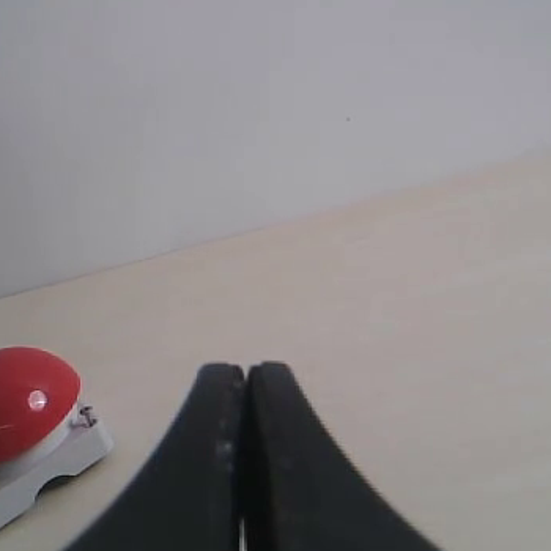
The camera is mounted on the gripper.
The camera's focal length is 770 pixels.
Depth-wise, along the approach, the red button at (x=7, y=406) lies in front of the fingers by 274 millimeters.
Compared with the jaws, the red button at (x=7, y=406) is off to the left.
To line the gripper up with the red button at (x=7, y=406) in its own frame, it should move 131 millimeters to the left and 188 millimeters down.
